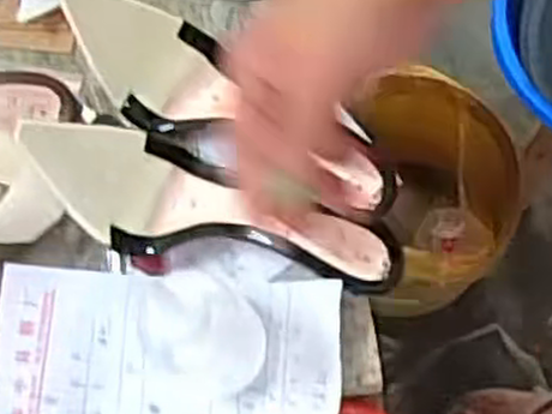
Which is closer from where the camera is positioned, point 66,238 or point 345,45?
point 345,45

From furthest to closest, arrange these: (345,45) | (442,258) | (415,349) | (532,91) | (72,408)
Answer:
(415,349), (442,258), (532,91), (72,408), (345,45)

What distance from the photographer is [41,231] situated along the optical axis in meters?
0.57

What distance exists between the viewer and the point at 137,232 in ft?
1.82

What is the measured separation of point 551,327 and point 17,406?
3.001 ft

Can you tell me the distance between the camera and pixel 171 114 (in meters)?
0.59

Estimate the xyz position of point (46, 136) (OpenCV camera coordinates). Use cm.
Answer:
(-12.7, -3.9, 50.8)

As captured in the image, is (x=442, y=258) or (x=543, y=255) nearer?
(x=442, y=258)

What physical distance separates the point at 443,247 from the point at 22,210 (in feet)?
2.28

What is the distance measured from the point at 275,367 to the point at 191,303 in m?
0.07

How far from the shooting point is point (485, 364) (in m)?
1.28

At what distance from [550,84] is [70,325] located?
1.371 ft

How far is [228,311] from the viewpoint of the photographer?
0.56 metres

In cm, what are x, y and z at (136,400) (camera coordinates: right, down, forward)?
(-8.4, 11.6, 55.8)

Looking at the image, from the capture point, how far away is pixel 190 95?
60.6 cm

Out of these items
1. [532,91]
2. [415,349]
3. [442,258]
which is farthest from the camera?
[415,349]

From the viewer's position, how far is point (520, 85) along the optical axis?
751 millimetres

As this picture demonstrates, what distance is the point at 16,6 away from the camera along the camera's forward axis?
2.118ft

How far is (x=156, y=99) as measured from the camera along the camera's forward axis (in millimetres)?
592

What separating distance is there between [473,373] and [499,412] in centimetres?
9.0

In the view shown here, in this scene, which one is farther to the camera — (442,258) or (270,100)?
(442,258)

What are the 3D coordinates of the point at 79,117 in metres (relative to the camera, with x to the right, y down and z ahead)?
(-0.133, -0.061, 0.620)

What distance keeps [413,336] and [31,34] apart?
81.8 cm
